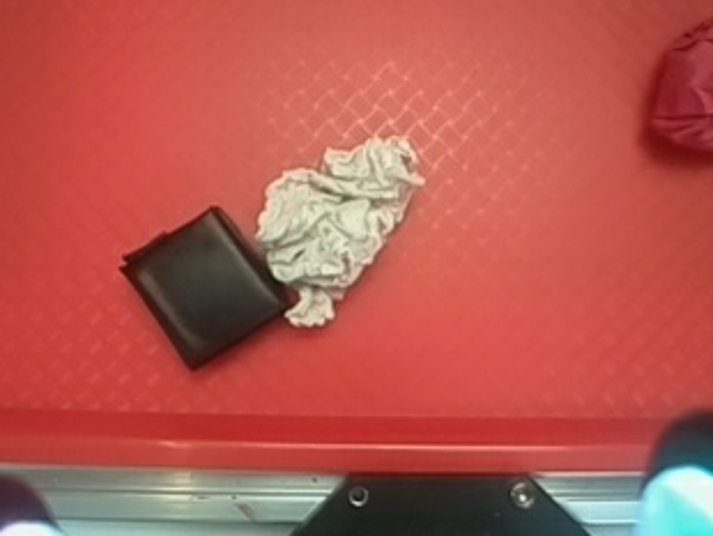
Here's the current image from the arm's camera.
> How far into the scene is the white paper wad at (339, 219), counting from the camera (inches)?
roughly 10.6 inches
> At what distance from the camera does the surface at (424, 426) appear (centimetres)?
roughly 27.9 centimetres
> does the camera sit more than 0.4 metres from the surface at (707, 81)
nope
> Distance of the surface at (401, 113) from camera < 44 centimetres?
yep
